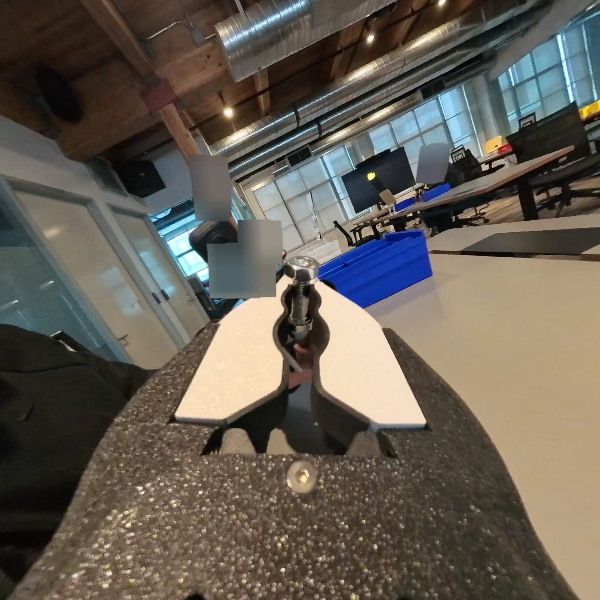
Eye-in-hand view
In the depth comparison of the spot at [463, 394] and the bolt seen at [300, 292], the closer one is the bolt seen at [300, 292].
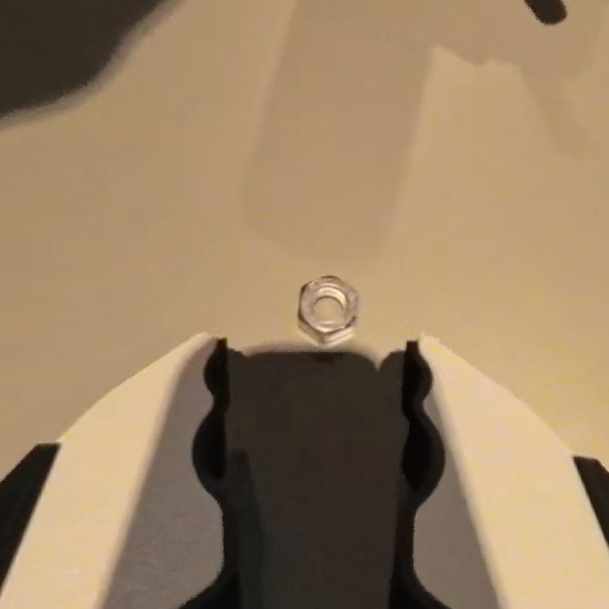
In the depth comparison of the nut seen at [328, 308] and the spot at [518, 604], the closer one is the spot at [518, 604].
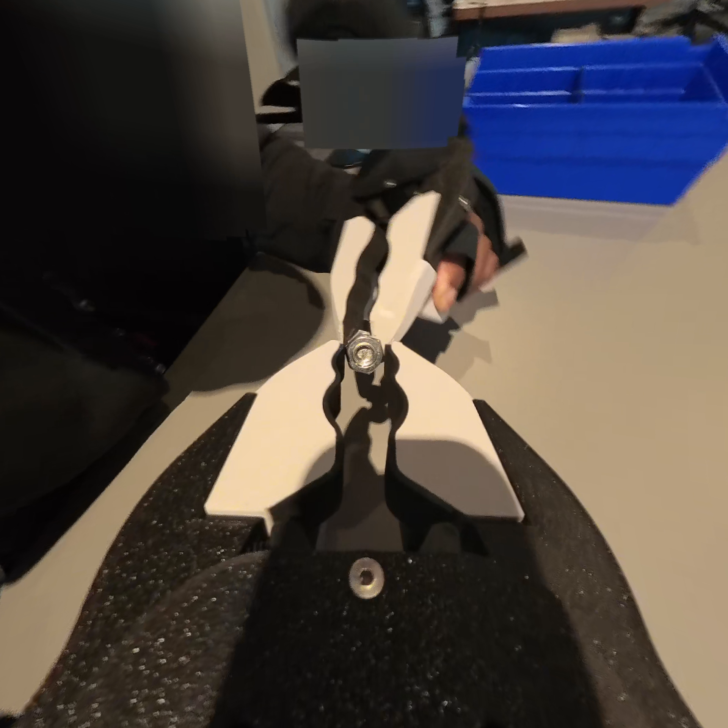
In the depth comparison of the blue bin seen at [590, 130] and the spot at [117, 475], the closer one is the spot at [117, 475].
